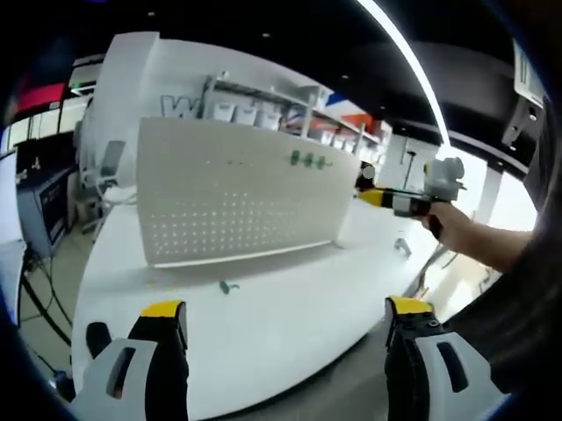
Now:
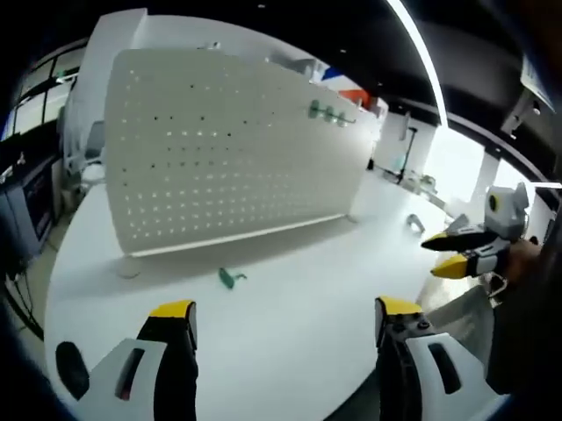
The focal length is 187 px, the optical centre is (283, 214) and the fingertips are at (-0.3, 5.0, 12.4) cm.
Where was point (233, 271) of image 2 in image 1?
[230, 282]
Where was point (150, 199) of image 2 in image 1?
[171, 228]
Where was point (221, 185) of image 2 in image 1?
[223, 220]
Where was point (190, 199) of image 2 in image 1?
[200, 229]
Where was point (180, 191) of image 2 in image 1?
[193, 223]
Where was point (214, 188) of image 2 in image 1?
[217, 221]
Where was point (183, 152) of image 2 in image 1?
[195, 195]
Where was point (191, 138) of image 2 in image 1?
[200, 184]
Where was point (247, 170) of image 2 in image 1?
[242, 209]
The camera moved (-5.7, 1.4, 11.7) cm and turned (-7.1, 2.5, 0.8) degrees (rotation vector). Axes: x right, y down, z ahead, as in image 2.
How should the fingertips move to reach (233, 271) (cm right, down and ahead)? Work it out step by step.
Match in image 1: (230, 282)
Lens distortion: too large to triangulate
Depth by eye ≈ 32.8 cm
Right of the camera ≈ -9.4 cm
Down from the camera ≈ 10.6 cm
Offset = (right, down, depth) − fingertips = (-9.4, 10.6, 32.8) − (-0.3, 5.0, 12.4) = (-9.1, 5.6, 20.4) cm
Between the fingers? no
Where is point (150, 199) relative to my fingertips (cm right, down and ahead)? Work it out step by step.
Match in image 1: (171, 228)
Lens distortion: too large to triangulate
Depth by eye ≈ 25.7 cm
Right of the camera ≈ -22.5 cm
Down from the camera ≈ -2.5 cm
Offset = (right, down, depth) − fingertips = (-22.5, -2.5, 25.7) − (-0.3, 5.0, 12.4) = (-22.2, -7.5, 13.3) cm
Between the fingers? no
